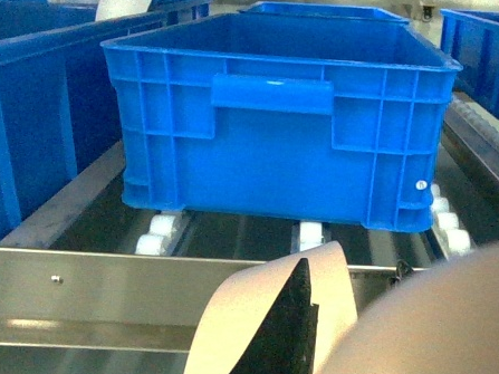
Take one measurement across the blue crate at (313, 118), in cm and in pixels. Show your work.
Actual size ≈ 28.7 cm
Edges: (120, 101), (439, 130)
Size in pixels = √((439 − 120)² + (130 − 101)²) = 320 px
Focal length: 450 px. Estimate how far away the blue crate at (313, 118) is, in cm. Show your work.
Distance from the camera = focal length × actual size / size in pixels = 450 × 28.7 / 320 = 40.4 cm
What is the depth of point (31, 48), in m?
0.37
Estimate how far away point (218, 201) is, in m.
0.43
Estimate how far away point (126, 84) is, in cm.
39.7
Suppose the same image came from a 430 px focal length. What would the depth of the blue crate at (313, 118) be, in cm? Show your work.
Distance from the camera = focal length × actual size / size in pixels = 430 × 28.7 / 320 = 38.6 cm
